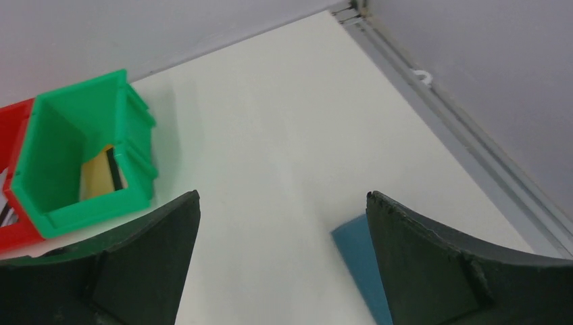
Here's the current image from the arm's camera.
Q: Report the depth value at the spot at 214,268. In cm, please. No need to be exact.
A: approx. 30 centimeters
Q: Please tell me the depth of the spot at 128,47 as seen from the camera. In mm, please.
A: approx. 468 millimeters
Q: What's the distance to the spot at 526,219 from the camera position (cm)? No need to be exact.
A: approx. 30 centimeters
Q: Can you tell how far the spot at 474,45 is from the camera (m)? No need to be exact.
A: approx. 0.35 meters
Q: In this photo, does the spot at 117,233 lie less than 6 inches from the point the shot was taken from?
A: yes
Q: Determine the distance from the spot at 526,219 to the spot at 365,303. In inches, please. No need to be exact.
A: approx. 8 inches
